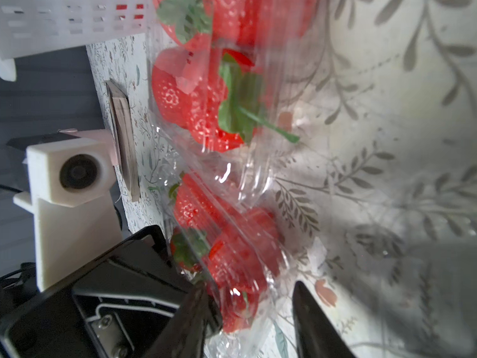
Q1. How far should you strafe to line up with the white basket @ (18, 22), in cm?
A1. 14.4 centimetres left

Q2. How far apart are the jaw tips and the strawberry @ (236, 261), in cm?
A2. approx. 1.5 centimetres

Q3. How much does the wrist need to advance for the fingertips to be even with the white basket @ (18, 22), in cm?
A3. approx. 8.9 centimetres

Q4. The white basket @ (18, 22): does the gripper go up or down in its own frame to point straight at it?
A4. up

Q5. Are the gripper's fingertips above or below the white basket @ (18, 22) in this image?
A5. below

